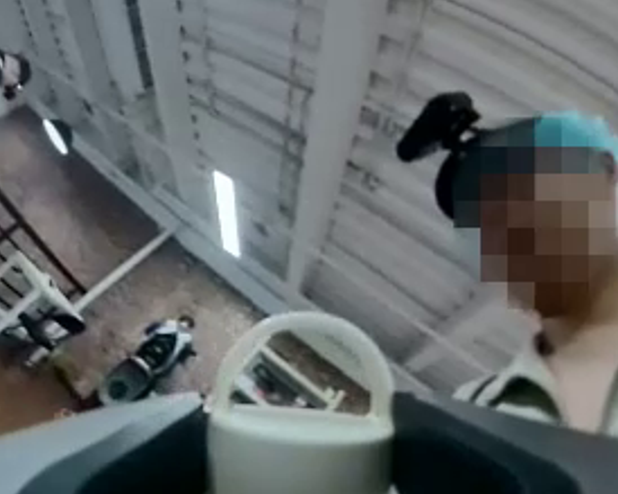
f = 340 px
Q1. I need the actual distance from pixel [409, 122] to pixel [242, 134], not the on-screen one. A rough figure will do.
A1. 1.7 meters.

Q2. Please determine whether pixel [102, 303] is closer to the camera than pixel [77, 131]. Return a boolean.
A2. True

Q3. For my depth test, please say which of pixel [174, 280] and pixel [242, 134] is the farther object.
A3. Pixel [174, 280].

